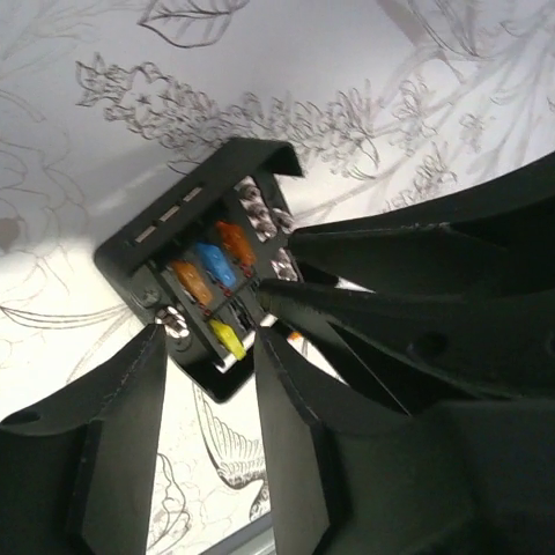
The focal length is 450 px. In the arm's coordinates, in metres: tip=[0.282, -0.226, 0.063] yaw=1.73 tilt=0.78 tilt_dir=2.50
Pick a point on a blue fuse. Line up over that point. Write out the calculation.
Blue fuse: at (212, 257)
Going straight down, the gripper lands at: (144, 298)
Error right in the picture ≈ 0.024 m
Error up in the picture ≈ 0.015 m
Picture right, in the arm's axes = (cos(yaw), sin(yaw)) = (cos(1.73), sin(1.73)) = (-0.159, 0.987)
Picture up, in the arm's axes = (-sin(yaw), cos(yaw)) = (-0.987, -0.159)
Move = error right · picture right + error up · picture up = 0.024 · (-0.159, 0.987) + 0.015 · (-0.987, -0.159) = (-0.019, 0.021) m
New position = tip + move = (0.282, -0.226) + (-0.019, 0.021) = (0.263, -0.205) m
Length of the move = √((-0.019)² + 0.021²) = 0.028 m
Lined up already (within 0.02 m)? 0.028 ≥ 0.02, so no
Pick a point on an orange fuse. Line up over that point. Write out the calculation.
Orange fuse: at (235, 243)
Going straight down, the gripper lands at: (144, 298)
Error right in the picture ≈ 0.035 m
Error up in the picture ≈ 0.019 m
Picture right, in the arm's axes = (cos(yaw), sin(yaw)) = (cos(1.73), sin(1.73)) = (-0.159, 0.987)
Picture up, in the arm's axes = (-sin(yaw), cos(yaw)) = (-0.987, -0.159)
Move = error right · picture right + error up · picture up = 0.035 · (-0.159, 0.987) + 0.019 · (-0.987, -0.159) = (-0.024, 0.032) m
New position = tip + move = (0.282, -0.226) + (-0.024, 0.032) = (0.258, -0.194) m
Length of the move = √((-0.024)² + 0.032²) = 0.040 m
Lined up already (within 0.02 m)? 0.040 ≥ 0.02, so no
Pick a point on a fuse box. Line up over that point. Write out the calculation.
Fuse box: at (186, 265)
Going straight down, the gripper lands at: (144, 298)
Error right in the picture ≈ 0.014 m
Error up in the picture ≈ 0.014 m
Picture right, in the arm's axes = (cos(yaw), sin(yaw)) = (cos(1.73), sin(1.73)) = (-0.159, 0.987)
Picture up, in the arm's axes = (-sin(yaw), cos(yaw)) = (-0.987, -0.159)
Move = error right · picture right + error up · picture up = 0.014 · (-0.159, 0.987) + 0.014 · (-0.987, -0.159) = (-0.016, 0.012) m
New position = tip + move = (0.282, -0.226) + (-0.016, 0.012) = (0.266, -0.214) m
Length of the move = √((-0.016)² + 0.012²) = 0.02000 m
Lined up already (within 0.02 m)? 0.02000 ≥ 0.02, so no
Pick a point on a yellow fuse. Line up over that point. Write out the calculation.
Yellow fuse: at (226, 334)
Going straight down, the gripper lands at: (144, 298)
Error right in the picture ≈ 0.031 m
Error up in the picture ≈ -0.020 m
Picture right, in the arm's axes = (cos(yaw), sin(yaw)) = (cos(1.73), sin(1.73)) = (-0.159, 0.987)
Picture up, in the arm's axes = (-sin(yaw), cos(yaw)) = (-0.987, -0.159)
Move = error right · picture right + error up · picture up = 0.031 · (-0.159, 0.987) + (-0.020) · (-0.987, -0.159) = (0.015, 0.034) m
New position = tip + move = (0.282, -0.226) + (0.015, 0.034) = (0.297, -0.192) m
Length of the move = √(0.015² + 0.034²) = 0.037 m
Lined up already (within 0.02 m)? 0.037 ≥ 0.02, so no
